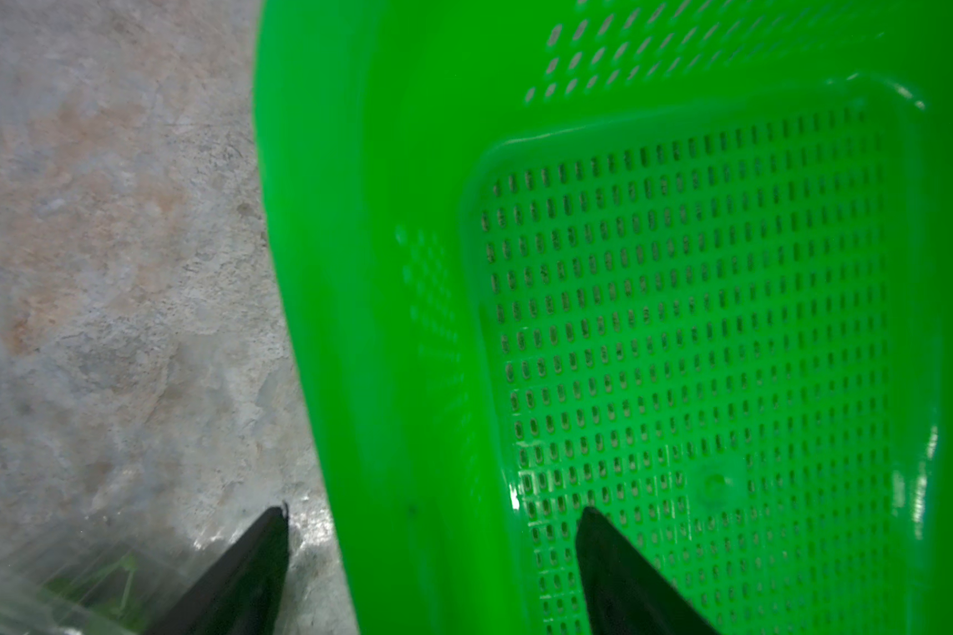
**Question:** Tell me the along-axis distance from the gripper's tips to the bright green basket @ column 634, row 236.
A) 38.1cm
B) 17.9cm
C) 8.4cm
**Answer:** C

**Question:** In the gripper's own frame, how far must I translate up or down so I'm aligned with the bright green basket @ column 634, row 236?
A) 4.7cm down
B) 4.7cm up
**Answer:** B

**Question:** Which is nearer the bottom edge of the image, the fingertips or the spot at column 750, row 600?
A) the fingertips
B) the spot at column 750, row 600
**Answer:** B

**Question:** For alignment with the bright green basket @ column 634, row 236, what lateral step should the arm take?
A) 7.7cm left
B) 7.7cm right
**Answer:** B

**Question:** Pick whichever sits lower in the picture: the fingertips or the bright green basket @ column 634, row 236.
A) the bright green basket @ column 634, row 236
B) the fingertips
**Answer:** B

